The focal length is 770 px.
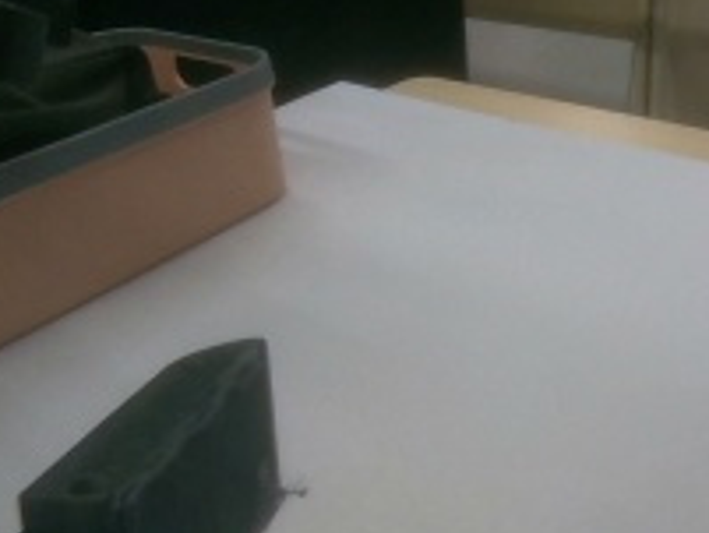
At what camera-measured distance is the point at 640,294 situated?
381 mm

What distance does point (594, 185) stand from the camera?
0.49m

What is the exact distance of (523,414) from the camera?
1.055 ft

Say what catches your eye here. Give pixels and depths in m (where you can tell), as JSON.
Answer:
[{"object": "basket", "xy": [82, 192], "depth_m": 0.430}, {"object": "cloth", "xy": [15, 104]}]

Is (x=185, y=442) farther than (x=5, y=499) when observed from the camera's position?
No

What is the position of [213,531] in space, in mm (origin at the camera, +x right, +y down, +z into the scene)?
(-14, 27, 78)

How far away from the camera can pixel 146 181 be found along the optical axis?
454 millimetres

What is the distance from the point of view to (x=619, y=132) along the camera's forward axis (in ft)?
1.97

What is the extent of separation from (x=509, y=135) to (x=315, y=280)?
223mm

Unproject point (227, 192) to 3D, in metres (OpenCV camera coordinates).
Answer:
(-0.074, -0.044, 0.496)

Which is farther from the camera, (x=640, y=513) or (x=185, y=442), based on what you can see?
(x=640, y=513)

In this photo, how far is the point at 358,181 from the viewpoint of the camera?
1.806 feet

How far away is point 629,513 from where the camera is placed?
26.6 centimetres

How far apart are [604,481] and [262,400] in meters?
0.23

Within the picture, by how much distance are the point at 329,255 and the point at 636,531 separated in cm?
25.7

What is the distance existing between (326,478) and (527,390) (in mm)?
96

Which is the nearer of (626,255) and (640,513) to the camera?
(640,513)

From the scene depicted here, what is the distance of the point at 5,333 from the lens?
1.394 feet
